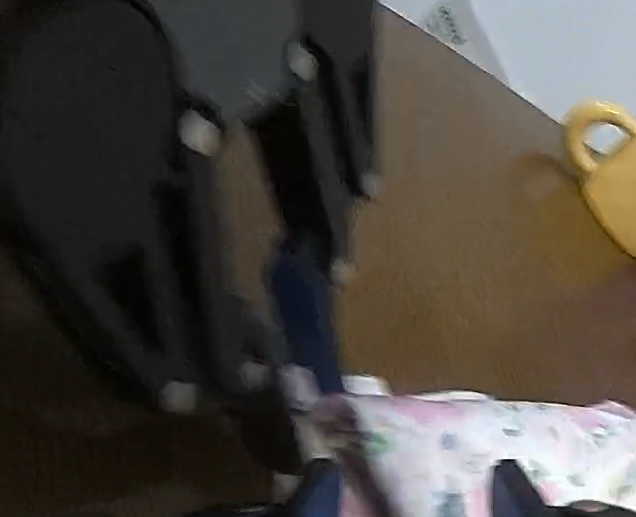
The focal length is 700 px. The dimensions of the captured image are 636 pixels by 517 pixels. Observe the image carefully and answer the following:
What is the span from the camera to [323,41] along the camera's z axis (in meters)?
0.17

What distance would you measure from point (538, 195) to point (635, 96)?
59.8cm

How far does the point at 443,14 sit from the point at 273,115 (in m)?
1.34

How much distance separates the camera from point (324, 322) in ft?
0.65

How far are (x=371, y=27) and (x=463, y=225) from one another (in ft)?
0.72

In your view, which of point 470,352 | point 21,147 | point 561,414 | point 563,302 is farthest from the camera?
point 563,302

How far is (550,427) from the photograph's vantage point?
0.736 ft

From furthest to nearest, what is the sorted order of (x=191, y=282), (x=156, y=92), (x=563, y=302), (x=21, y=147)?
(x=563, y=302), (x=191, y=282), (x=156, y=92), (x=21, y=147)

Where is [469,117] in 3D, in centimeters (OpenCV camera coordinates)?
(10.8, -10.3, 49.7)

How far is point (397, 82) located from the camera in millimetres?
449

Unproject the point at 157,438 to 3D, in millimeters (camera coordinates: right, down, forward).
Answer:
(-47, 51, 196)

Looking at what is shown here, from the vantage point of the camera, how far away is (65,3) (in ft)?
0.32

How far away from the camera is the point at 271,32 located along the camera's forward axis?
148mm

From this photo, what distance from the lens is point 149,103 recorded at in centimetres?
12.1

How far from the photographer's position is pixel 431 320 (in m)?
0.31

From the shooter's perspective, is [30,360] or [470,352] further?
[470,352]

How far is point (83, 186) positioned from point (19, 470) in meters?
0.09

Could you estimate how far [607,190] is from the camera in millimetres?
557

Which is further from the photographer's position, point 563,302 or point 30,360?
point 563,302

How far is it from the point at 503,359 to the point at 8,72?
0.28 metres

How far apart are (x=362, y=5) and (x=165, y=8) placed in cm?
7.6

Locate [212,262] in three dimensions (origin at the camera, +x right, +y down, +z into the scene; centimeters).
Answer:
(-2.2, 0.1, 14.4)

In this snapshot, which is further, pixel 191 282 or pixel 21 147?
pixel 191 282
